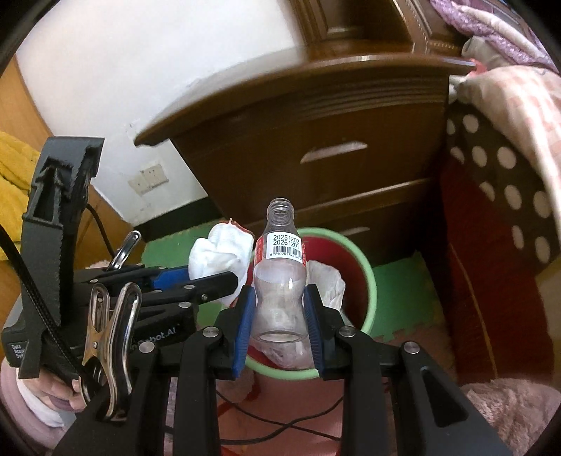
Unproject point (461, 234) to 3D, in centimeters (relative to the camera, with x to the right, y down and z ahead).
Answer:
(32.0, 0.0, 28.2)

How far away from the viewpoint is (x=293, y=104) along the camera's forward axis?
0.638ft

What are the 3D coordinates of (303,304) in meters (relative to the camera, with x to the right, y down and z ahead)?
(0.013, 0.039, 0.114)

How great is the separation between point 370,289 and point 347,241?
0.284 ft

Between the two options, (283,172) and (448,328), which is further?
(448,328)

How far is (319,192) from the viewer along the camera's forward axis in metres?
0.304

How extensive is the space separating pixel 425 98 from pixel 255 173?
24.1cm

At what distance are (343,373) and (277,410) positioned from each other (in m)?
0.483

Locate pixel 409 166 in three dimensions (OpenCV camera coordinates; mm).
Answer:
(194, -100, 273)

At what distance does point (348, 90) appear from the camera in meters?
0.176

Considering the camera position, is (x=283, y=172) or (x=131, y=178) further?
(x=131, y=178)

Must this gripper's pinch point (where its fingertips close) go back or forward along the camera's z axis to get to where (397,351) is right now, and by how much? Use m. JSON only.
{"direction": "back", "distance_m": 0.062}

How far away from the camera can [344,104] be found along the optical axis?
192 millimetres

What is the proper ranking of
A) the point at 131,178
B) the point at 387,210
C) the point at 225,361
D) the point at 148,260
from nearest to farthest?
the point at 225,361 → the point at 387,210 → the point at 131,178 → the point at 148,260

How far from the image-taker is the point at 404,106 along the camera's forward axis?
19.2 centimetres

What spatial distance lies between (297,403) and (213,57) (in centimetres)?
84.7

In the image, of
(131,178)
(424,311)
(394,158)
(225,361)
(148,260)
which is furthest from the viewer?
(148,260)

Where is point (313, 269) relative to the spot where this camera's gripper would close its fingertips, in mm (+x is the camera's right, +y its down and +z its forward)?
(55, 21, 220)

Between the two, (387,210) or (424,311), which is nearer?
(387,210)

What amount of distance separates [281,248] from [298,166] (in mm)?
166

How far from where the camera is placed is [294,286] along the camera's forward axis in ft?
0.383

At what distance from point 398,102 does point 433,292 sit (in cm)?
51.6

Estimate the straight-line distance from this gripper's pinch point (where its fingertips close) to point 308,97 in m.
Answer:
0.184

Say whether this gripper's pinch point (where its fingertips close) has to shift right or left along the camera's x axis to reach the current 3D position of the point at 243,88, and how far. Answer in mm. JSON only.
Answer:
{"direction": "left", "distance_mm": 34}

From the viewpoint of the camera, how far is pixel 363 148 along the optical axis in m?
0.242

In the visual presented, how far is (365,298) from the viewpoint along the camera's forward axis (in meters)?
0.298

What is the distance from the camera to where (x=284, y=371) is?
0.251 m
